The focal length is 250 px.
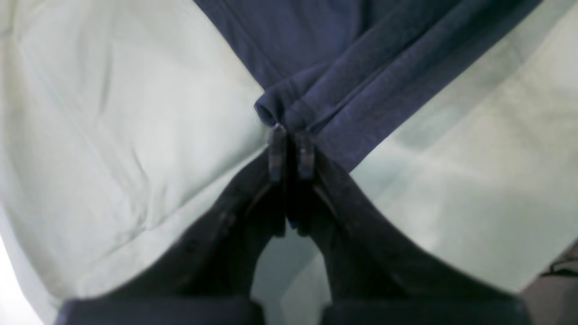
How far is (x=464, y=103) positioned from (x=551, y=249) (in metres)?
0.14

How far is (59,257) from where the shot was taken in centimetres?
23.1

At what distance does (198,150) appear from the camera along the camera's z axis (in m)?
0.21

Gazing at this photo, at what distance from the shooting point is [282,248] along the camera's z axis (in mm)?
210

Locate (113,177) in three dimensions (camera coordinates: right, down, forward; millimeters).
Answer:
(-164, 11, 222)

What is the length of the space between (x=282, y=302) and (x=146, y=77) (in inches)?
9.06

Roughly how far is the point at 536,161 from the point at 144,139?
0.33m

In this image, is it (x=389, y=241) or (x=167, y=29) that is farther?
(x=167, y=29)

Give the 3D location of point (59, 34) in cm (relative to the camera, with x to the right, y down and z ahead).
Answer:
(-21.7, -12.2, 22.3)

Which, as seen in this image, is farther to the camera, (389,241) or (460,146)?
(460,146)

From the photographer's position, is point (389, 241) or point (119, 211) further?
point (119, 211)

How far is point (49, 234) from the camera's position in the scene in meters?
0.23

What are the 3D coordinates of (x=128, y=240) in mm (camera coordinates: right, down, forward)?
(-150, 69, 222)

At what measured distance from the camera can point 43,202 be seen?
0.23 meters

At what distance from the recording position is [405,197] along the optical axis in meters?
0.20

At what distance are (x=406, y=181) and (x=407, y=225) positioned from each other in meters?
0.04

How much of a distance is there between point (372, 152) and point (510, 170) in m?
0.11

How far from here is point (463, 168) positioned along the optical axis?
0.19m

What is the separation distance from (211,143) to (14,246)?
230mm

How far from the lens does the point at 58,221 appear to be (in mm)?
229

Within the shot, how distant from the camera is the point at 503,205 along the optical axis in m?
0.19
